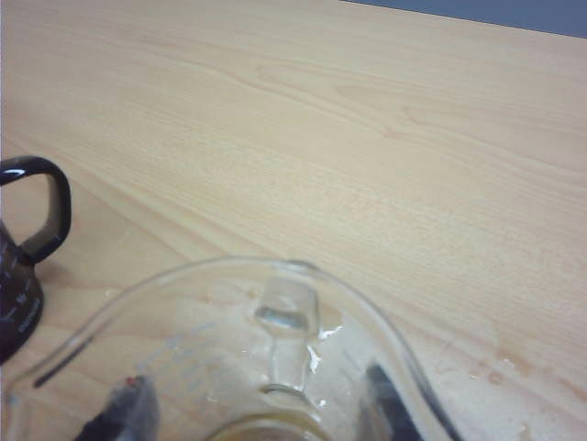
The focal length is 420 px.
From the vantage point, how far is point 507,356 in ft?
0.440

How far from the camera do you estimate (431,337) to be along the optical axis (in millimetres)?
139

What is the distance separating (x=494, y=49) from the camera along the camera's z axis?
1.106 feet

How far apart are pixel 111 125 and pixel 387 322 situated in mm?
195

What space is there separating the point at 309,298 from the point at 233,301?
0.027 m

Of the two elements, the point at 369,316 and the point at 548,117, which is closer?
the point at 369,316

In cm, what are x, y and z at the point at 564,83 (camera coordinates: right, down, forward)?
(18.4, -9.4, 29.0)

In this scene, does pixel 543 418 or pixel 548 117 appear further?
pixel 548 117

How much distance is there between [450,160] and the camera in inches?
8.59

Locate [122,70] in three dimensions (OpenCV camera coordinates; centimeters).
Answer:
(-12.9, -10.8, 30.6)

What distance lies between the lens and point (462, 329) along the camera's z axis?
14.1 cm

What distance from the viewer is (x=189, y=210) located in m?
0.188

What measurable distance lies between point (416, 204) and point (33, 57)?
315 mm

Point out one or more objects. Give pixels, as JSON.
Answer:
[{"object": "clear cup", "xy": [276, 359]}]

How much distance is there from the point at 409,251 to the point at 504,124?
128mm

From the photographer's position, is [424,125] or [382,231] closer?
[382,231]

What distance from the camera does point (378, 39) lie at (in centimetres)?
35.6

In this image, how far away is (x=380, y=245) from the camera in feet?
0.561
